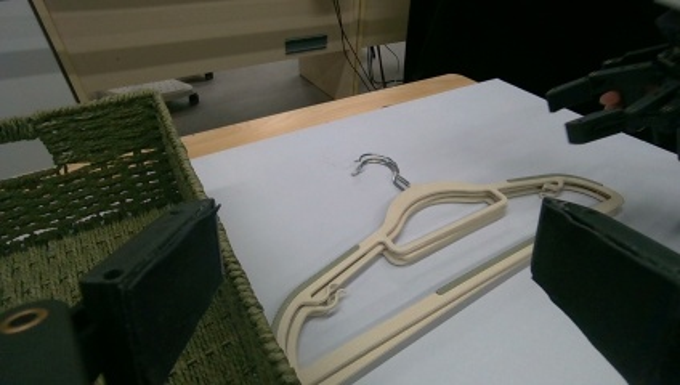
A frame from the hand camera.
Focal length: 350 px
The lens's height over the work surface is 251 mm.
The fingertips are 173 mm off the work surface.
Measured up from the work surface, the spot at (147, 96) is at 116 mm.
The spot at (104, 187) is 40 mm above the work surface.
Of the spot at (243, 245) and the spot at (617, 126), the spot at (243, 245) is lower.
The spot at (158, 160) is 53 mm above the work surface.
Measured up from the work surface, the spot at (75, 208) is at 28 mm.
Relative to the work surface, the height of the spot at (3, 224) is 33 mm.
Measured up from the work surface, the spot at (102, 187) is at 41 mm.
